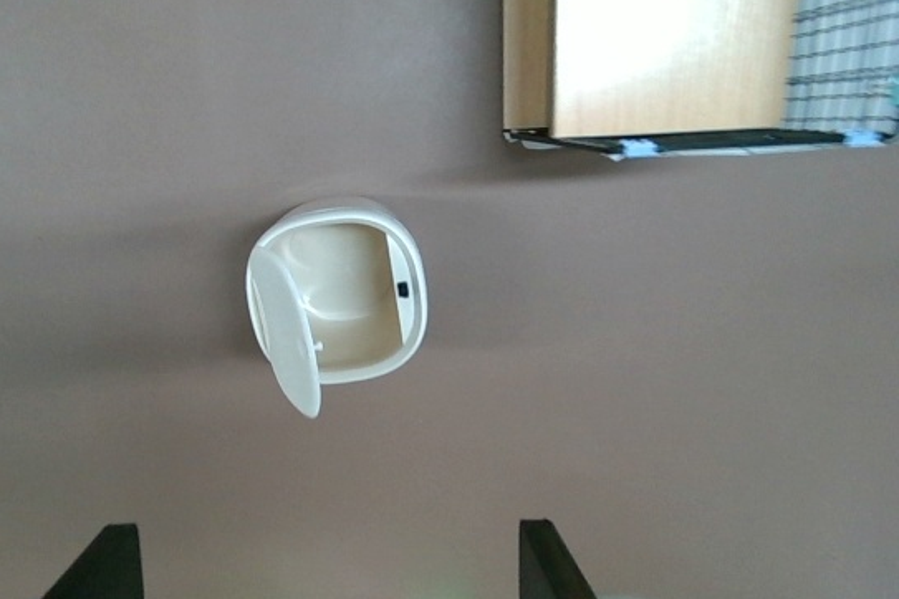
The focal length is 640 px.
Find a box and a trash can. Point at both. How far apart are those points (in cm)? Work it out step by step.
Box: at (659, 14), depth: about 41.0 cm
Trash can: at (336, 303), depth: about 56.9 cm
Gap in the image plane: about 28.9 cm
Depth gap = 56.9 - 41.0 = 15.9 cm
Straight-line distance = sqrt(gap in the image plane^2 + depth gap^2) = sqrt(28.9^2 + 15.9^2) = 33.0 cm
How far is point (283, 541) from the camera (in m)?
0.689
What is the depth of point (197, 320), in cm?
62.0
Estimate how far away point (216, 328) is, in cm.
62.3
